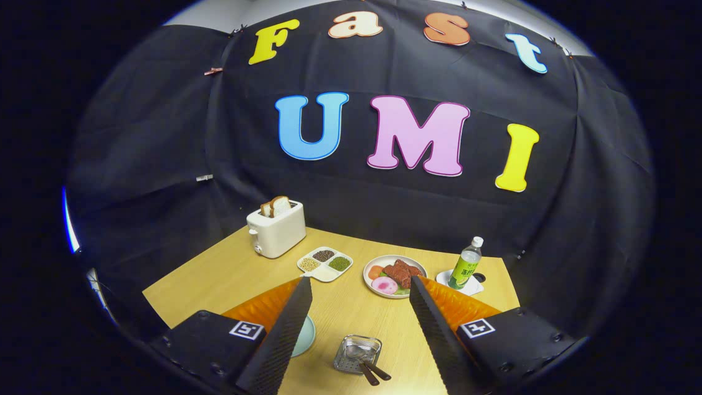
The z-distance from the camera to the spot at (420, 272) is 57 centimeters.
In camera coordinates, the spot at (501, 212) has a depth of 63 centimeters.
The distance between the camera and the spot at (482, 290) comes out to 46 centimeters.
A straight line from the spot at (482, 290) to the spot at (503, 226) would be 35 centimeters long.
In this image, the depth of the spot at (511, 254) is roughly 67 centimeters.
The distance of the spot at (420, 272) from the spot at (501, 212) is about 43 centimeters.
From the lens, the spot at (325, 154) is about 77 centimeters away.
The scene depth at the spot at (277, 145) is 83 centimeters.
